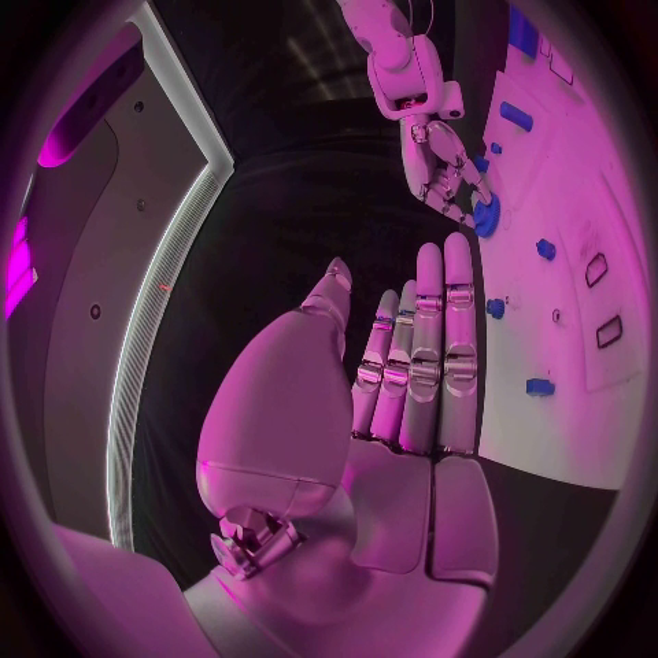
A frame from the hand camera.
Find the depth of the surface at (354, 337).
around 600 mm
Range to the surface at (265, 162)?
around 1067 mm
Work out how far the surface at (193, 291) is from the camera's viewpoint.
around 868 mm
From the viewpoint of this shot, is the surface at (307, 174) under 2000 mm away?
yes
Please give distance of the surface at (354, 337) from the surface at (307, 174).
around 798 mm
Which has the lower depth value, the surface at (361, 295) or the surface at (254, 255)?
the surface at (361, 295)
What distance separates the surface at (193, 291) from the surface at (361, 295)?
around 912 mm
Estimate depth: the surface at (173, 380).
around 742 mm
